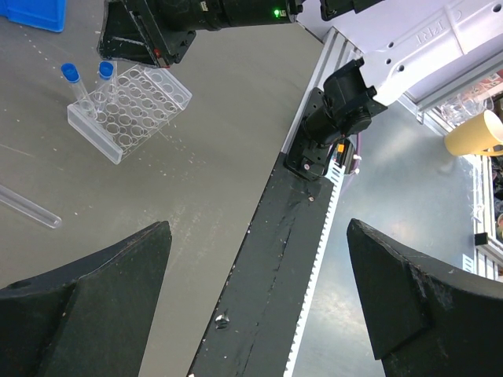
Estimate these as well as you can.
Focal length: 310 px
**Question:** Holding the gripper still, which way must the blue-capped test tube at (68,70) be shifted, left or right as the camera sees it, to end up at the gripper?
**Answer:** Right.

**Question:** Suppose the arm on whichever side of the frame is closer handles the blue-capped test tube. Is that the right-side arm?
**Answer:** No.

